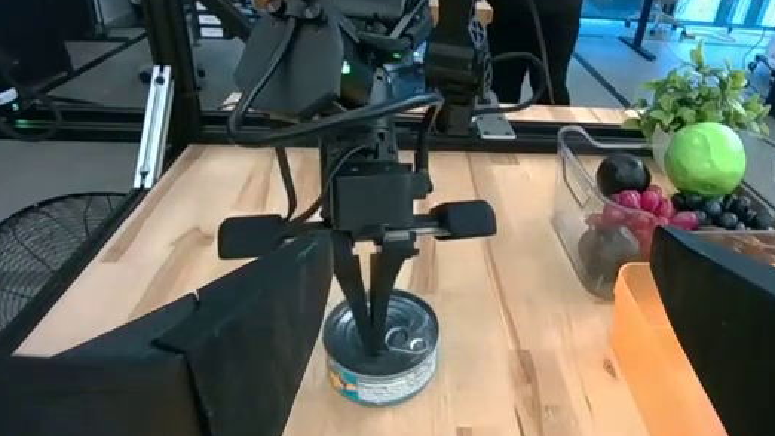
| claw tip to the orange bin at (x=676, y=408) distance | 259 millimetres |
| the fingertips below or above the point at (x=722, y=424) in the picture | above |
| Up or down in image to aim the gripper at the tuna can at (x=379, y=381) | down |
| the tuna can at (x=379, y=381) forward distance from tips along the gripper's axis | 160 millimetres |
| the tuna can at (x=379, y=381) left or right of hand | left |
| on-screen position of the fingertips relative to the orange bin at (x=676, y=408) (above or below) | above |
